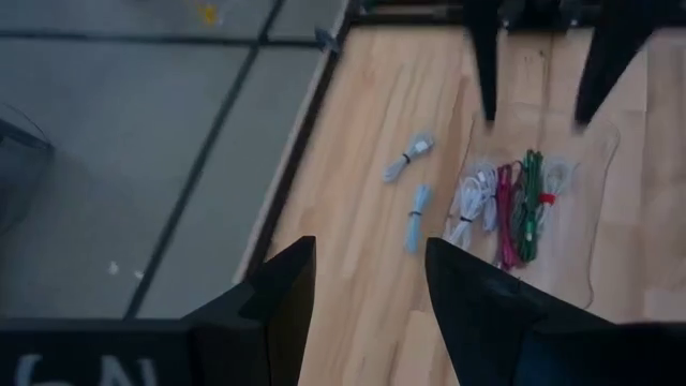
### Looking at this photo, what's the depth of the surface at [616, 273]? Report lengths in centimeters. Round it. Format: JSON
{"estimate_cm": 45}

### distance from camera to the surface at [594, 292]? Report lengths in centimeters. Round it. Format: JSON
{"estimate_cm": 45}

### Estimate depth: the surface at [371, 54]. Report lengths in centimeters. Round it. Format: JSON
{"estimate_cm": 71}

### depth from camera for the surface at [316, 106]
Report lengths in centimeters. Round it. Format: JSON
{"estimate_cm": 68}

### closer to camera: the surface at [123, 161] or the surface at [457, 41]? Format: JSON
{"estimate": "surface at [457, 41]"}

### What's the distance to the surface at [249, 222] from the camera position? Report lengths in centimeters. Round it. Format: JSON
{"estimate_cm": 164}

